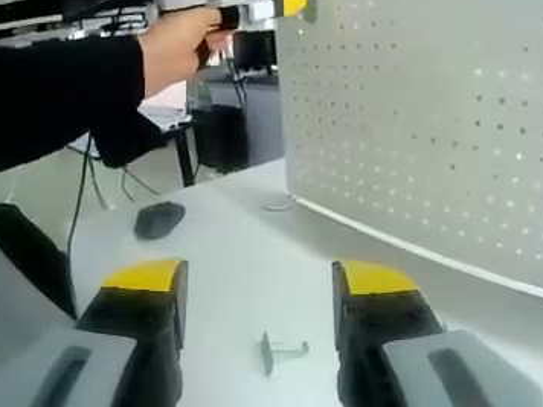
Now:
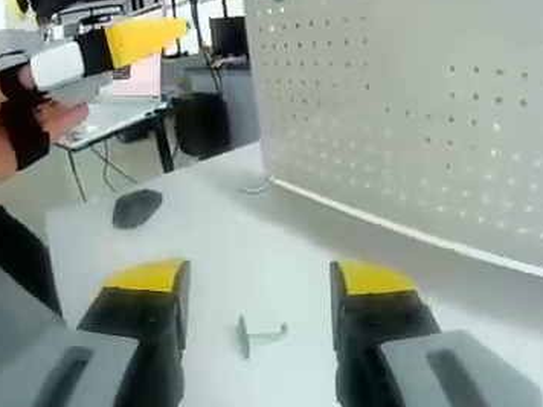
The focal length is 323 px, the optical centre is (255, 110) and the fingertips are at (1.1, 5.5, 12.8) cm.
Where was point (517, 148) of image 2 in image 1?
[538, 177]
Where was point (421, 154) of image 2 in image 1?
[444, 180]
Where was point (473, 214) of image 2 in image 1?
[492, 240]
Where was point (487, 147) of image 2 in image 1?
[508, 175]
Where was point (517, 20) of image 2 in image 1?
[540, 52]
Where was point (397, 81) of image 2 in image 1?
[422, 108]
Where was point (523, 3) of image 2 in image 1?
out of view
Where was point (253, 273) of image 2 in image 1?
[276, 290]
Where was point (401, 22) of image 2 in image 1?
[430, 49]
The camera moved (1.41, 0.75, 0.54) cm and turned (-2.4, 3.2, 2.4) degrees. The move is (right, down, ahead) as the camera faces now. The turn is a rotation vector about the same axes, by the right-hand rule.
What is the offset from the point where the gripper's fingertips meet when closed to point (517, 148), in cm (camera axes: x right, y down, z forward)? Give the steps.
Same point in image 1: (538, 177)
Lens distortion: too large to triangulate
Estimated depth ~ 22.5 cm
Right of the camera ~ 24.4 cm
Down from the camera ~ 3.5 cm
From the fingertips = (right, down, depth) - fingertips = (24.4, 3.5, 22.5) - (1.1, 5.5, 12.8) = (23.3, -2.0, 9.7) cm
Between the fingers? no
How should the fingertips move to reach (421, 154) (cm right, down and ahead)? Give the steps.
Same point in image 1: (444, 180)
Lens distortion: too large to triangulate
Estimated depth ~ 31.4 cm
Right of the camera ~ 18.0 cm
Down from the camera ~ 4.8 cm
From the fingertips = (right, down, depth) - fingertips = (18.0, 4.8, 31.4) - (1.1, 5.5, 12.8) = (16.9, -0.7, 18.6) cm
Between the fingers? no
